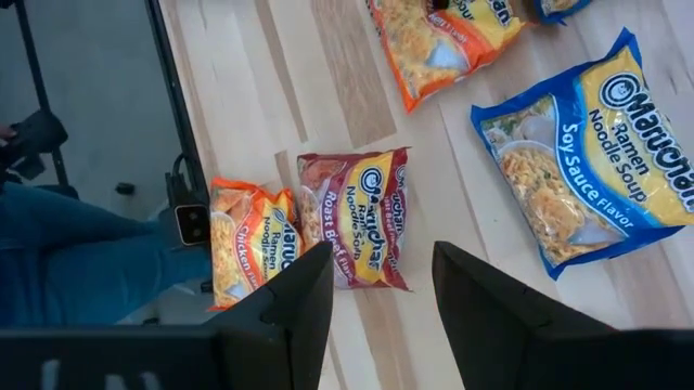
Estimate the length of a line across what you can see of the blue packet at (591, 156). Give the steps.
Physical size ≈ 13.3 cm
Edges: (552, 77), (637, 247)
Size in pixels = √((637 − 552)² + (247 − 77)²) = 190 px
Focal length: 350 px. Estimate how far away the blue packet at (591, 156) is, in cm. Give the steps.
Depth = focal length × physical size / size in pixels = 350 × 13.3 / 190 = 24.5 cm
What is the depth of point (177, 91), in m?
0.423
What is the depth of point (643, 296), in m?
0.268
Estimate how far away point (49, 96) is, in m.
1.765
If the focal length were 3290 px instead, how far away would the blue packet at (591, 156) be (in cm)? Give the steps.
Depth = focal length × physical size / size in pixels = 3290 × 13.3 / 190 = 230.3 cm
